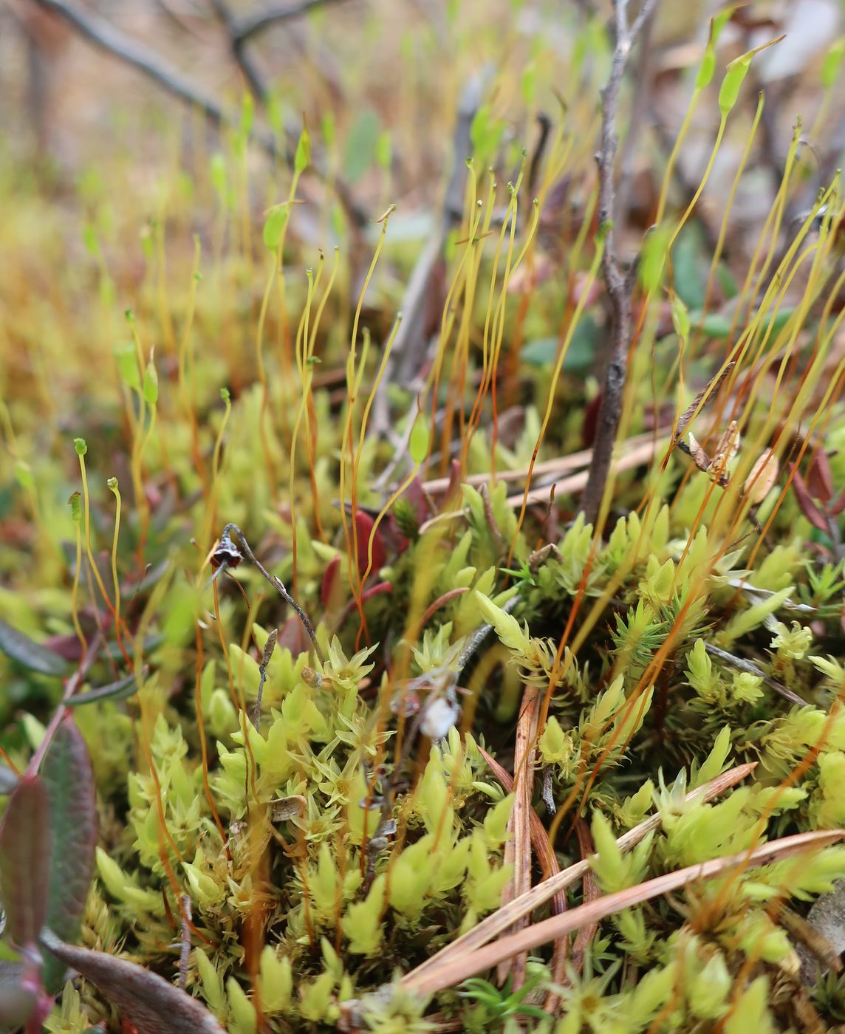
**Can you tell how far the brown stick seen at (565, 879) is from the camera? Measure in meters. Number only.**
0.100

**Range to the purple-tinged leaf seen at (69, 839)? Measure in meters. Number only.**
0.101

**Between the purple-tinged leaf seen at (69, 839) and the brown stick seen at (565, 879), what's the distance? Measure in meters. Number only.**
0.049

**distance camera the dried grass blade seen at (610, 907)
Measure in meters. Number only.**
0.096

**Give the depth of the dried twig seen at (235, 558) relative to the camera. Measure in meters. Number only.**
0.104

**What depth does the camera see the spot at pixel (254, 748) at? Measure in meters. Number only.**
0.107

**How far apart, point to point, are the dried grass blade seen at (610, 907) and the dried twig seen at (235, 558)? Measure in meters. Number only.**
0.049

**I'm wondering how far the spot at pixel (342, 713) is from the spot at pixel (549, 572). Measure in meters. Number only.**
0.029

